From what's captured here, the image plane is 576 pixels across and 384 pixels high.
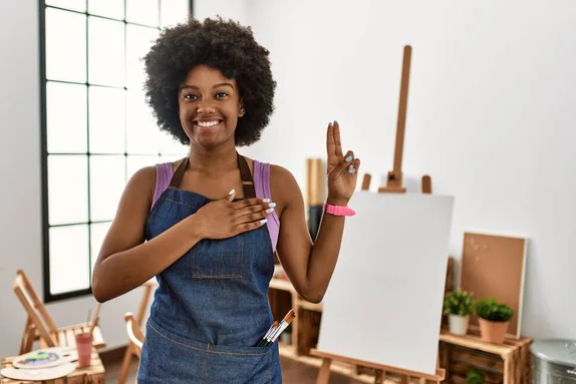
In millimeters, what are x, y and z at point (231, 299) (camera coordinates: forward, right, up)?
(1142, -118, -224)

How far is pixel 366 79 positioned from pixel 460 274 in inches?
56.4

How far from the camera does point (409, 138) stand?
140 inches

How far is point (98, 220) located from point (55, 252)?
356 mm

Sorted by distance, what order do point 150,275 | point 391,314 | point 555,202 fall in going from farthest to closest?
1. point 555,202
2. point 391,314
3. point 150,275

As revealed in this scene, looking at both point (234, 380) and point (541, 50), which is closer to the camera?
point (234, 380)

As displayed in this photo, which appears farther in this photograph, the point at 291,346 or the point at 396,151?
the point at 291,346

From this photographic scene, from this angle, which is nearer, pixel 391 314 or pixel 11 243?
pixel 391 314

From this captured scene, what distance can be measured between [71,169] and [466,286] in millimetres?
2627

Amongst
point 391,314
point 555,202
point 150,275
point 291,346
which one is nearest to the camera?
point 150,275

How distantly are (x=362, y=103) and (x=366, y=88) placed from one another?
0.11 meters

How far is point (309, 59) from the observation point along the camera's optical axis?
4.13 metres

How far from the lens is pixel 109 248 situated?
1127 millimetres

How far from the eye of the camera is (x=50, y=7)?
3.46 metres

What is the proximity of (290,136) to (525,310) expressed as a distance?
2.09 metres

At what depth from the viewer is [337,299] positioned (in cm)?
257

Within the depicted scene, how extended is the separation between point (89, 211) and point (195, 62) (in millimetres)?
2853

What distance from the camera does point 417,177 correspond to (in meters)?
3.50

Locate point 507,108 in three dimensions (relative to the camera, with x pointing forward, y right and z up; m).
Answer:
(3.15, 1.26, 0.48)

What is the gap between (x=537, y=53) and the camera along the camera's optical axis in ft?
9.91

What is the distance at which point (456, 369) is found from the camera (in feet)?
10.9

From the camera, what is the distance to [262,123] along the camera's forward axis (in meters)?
1.37

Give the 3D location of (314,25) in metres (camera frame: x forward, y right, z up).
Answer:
(4.10, 0.20, 1.24)
